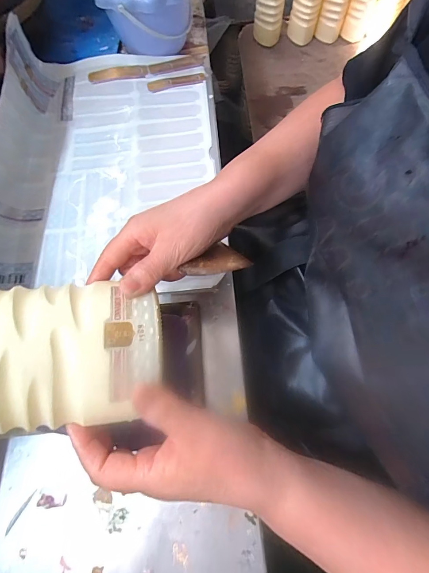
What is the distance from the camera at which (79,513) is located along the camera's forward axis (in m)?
0.332

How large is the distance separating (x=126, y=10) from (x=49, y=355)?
1.456ft

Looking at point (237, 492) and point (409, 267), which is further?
point (237, 492)

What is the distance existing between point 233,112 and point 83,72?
1.984ft

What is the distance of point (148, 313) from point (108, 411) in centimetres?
7.4

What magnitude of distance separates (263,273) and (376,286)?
155 millimetres

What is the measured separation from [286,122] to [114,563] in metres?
0.434

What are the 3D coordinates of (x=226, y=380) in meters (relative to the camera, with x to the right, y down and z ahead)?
(0.012, 0.096, 0.362)

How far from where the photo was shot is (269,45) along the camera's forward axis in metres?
0.870

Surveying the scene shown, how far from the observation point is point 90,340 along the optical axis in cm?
23.7

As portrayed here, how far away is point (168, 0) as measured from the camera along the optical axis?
0.394 m

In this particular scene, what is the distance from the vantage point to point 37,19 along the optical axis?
0.473 m

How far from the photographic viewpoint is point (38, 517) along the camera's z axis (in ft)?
1.092

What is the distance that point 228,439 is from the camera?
0.249 metres

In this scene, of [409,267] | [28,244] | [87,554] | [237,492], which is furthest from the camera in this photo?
[28,244]

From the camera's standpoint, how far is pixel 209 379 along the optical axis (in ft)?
1.181

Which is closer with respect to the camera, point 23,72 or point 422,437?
point 422,437

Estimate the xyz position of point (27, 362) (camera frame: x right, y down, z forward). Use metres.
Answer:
(-0.124, 0.048, 0.227)

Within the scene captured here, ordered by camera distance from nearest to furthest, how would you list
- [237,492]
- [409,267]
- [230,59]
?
[409,267], [237,492], [230,59]

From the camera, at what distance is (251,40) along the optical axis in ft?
2.980

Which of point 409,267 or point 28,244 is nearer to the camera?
point 409,267

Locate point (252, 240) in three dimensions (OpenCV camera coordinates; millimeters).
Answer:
(46, -58, 386)

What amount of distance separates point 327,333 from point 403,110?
0.156 meters
